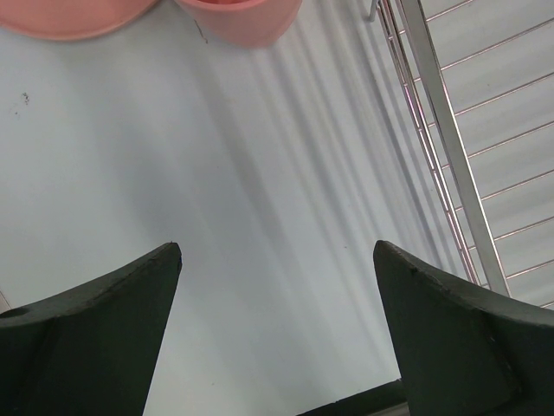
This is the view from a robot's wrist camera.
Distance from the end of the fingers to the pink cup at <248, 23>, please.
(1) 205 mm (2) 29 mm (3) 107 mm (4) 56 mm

(3)

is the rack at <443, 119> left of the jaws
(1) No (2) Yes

(1)

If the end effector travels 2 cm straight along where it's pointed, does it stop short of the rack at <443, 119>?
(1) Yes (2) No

(1)

